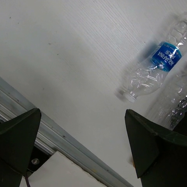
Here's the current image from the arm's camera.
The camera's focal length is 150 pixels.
> tcp to the blue bottle at pixel [160, 64] along the approach axis, how far
No need to be exact.
0.17 m.
> Q: lateral offset of the blue bottle at pixel [160, 64] from the end effector's fingertips. No need to be exact.
0.16 m right.
